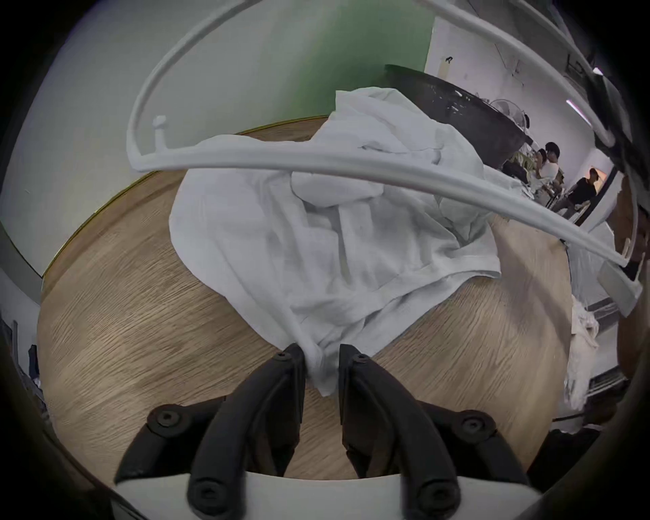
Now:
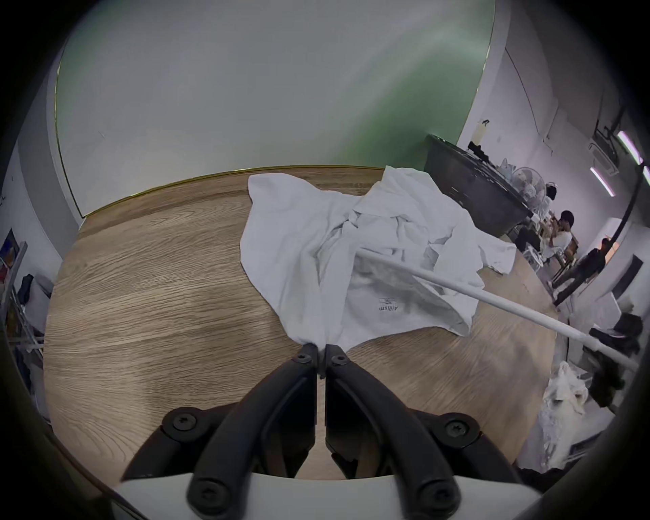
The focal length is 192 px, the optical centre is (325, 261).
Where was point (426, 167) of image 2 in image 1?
hidden
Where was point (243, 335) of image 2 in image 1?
[180, 386]
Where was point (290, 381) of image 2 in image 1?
on the gripper
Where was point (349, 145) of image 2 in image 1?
[291, 94]
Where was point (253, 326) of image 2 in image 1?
[187, 372]
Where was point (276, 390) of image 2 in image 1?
on the gripper
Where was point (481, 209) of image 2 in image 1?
[471, 139]
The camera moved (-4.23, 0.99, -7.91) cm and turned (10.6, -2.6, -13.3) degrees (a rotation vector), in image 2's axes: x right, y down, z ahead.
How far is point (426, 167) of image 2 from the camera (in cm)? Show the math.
Same point in image 1: hidden, so can't triangulate
Depth ≈ 43.9 cm
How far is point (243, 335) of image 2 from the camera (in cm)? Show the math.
Same point in image 1: (180, 386)
Lens distortion: too large to triangulate
Depth ≈ 16.1 cm
